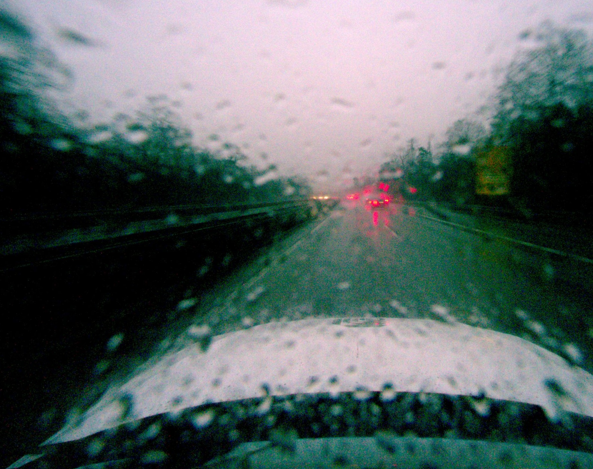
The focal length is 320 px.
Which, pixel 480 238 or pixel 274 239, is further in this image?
pixel 480 238

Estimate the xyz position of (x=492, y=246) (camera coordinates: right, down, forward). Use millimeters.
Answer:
(15810, 1062, 24146)

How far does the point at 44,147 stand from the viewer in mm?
35040

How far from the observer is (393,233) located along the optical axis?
12700 mm

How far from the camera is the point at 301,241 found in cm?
1136

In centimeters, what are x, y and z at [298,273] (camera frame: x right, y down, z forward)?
(8, 77, 684)

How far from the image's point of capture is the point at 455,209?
25167 mm

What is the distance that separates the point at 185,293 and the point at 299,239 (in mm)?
6063

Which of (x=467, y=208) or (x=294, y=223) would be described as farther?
(x=467, y=208)

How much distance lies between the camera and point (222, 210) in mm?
10414

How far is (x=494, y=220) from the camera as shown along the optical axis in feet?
78.4

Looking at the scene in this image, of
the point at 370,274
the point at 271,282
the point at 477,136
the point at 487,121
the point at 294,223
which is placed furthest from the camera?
the point at 477,136

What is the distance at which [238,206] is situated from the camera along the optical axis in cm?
1135

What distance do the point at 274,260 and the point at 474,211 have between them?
22499 mm

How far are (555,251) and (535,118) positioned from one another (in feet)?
65.9

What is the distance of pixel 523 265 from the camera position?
2321 centimetres

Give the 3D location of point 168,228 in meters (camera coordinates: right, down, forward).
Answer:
(-2.75, -0.18, 7.79)

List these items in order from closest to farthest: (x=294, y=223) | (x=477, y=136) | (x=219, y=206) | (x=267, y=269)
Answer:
(x=267, y=269) < (x=219, y=206) < (x=294, y=223) < (x=477, y=136)

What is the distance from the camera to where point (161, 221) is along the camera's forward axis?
763 centimetres

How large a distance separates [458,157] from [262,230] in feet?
67.8

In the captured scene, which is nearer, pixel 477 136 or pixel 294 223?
pixel 294 223

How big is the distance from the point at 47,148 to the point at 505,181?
42.5m

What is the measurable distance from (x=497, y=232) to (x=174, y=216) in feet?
82.0
